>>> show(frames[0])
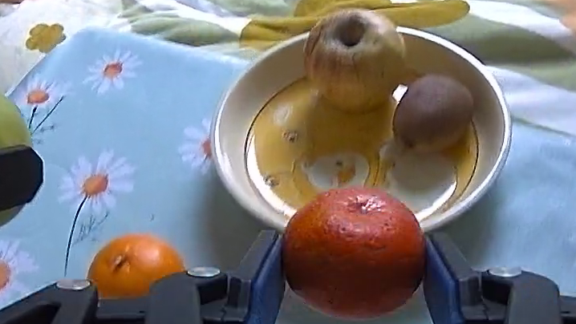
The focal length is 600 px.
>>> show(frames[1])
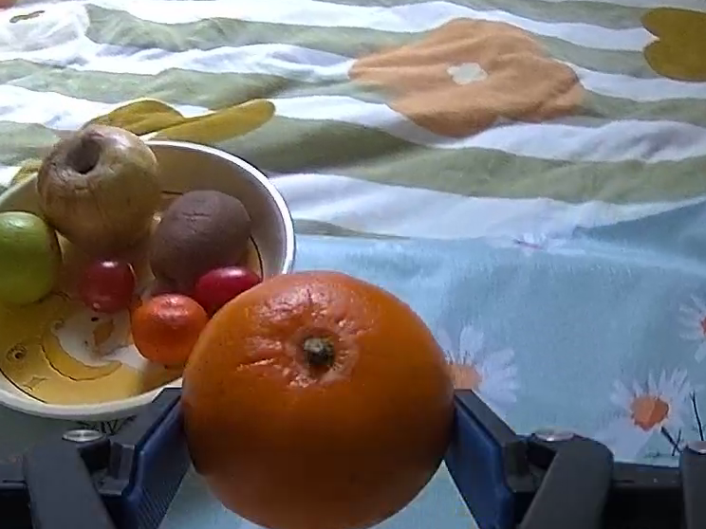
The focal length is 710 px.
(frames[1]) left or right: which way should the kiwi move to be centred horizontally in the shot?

right

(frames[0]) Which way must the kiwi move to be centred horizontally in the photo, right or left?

left

